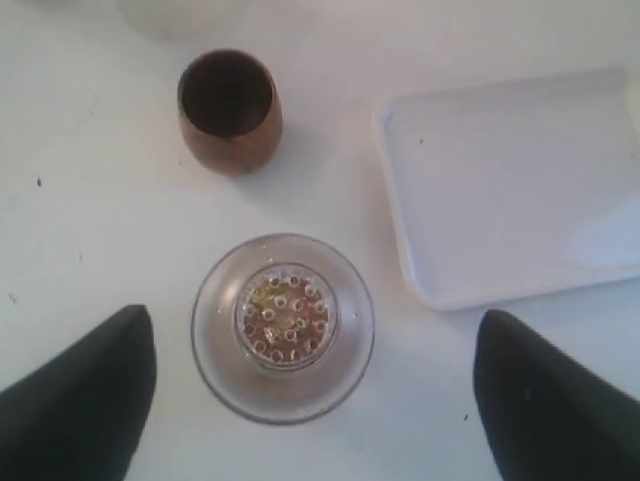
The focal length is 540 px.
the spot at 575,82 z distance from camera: 18.4 in
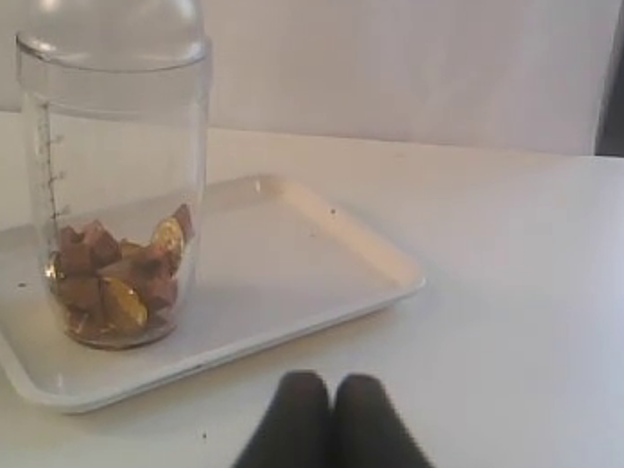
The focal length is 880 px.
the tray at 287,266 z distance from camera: 21.6 in
